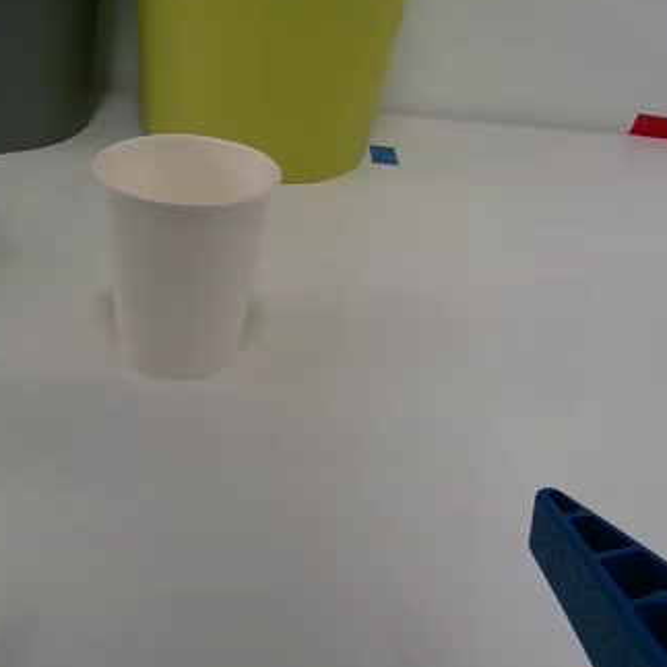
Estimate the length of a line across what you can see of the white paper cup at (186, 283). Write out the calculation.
Physical span ≈ 10.0 cm
Opposite edges: (186, 135), (186, 376)
Span in pixels = 376 − 135 = 241 px
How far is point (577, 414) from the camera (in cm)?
33.2
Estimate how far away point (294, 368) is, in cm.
34.5
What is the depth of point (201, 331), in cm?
31.9
